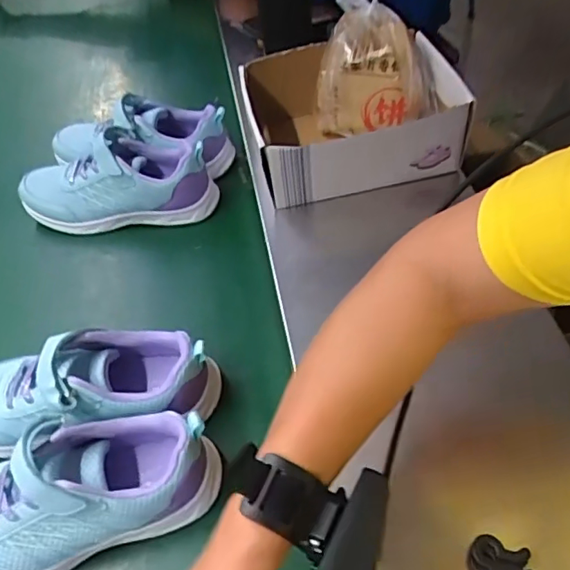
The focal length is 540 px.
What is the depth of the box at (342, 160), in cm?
64.8
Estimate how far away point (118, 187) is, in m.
0.617
